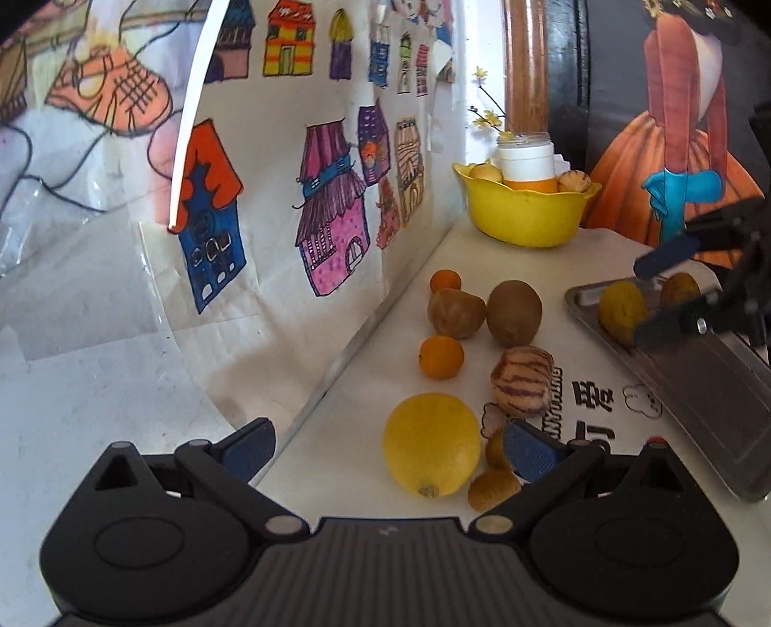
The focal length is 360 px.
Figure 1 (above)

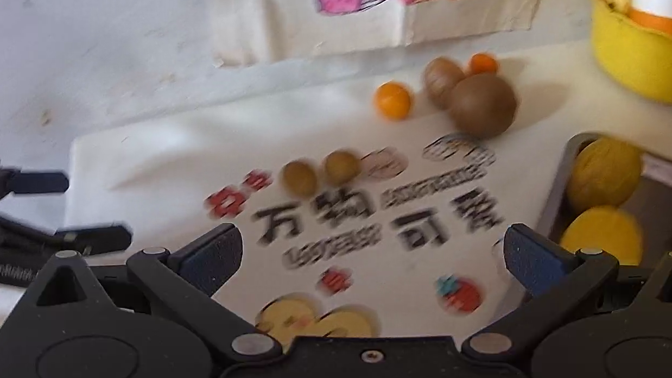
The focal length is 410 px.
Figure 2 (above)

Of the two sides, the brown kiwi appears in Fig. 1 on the right.
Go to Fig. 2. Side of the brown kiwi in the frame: right.
